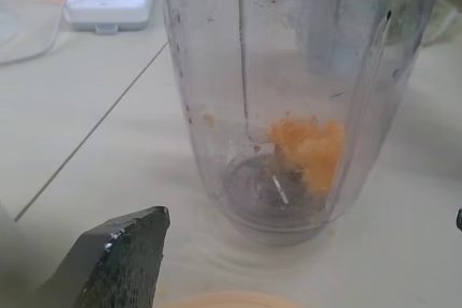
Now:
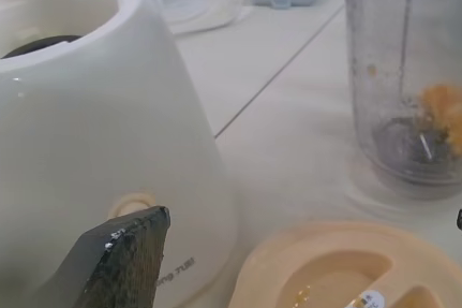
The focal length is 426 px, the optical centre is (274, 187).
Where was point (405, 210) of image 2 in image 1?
[268, 262]
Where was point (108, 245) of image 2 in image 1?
on the gripper
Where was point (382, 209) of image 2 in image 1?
[243, 265]
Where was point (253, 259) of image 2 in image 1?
out of view
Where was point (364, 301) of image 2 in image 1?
out of view
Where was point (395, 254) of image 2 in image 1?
out of view
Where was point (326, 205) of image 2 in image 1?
[179, 271]
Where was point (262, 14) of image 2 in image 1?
[84, 41]
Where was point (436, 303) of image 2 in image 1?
out of view
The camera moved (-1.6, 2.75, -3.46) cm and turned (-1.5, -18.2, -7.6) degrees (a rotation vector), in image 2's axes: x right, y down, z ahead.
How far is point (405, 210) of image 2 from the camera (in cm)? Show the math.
In image 1: (268, 262)
Lens distortion: small
Corrected for the turn = (268, 262) rotated by (1.5, 18.2, 7.6) degrees = (397, 261)
Parallax in y = 261 − 210 = 51 px
Pixels from centre = 261 − 187 = 74 px
Depth = (focal length × move down − pixels from centre × move ahead) ÷ parallax = (426 × 2.75 − 74 × (-3.46)) ÷ 51 = (1171.5 − (-256.04)) ÷ 51 = 1427.54 ÷ 51 = 28.0 cm
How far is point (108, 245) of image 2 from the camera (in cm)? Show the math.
In image 1: it moves with the camera, so can't triangulate
Depth ≈ 7.0 cm
